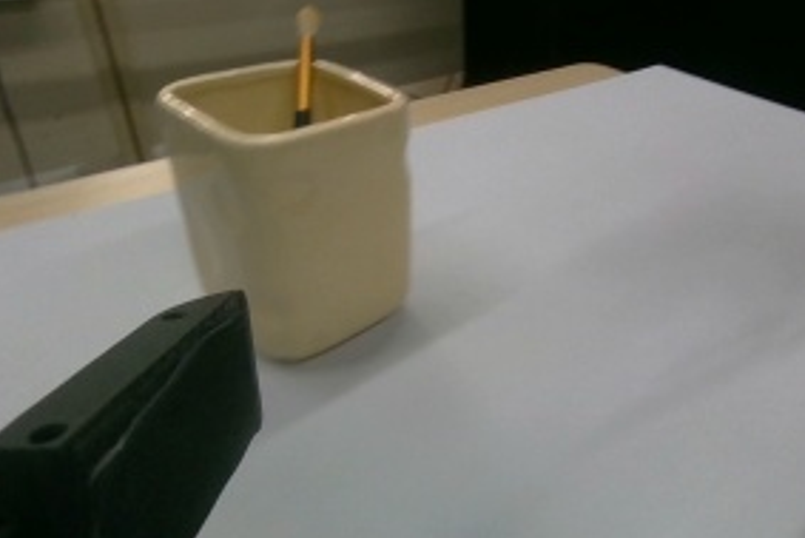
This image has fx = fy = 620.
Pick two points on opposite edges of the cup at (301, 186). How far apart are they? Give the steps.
Actual span ~ 13.0 cm
Endpoints: (235, 70), (377, 319)
Span in pixels = sqrt((377 - 235)**2 + (319 - 70)**2) = 287 px
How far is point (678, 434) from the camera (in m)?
0.263
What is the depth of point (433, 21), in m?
1.842
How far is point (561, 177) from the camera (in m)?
0.459
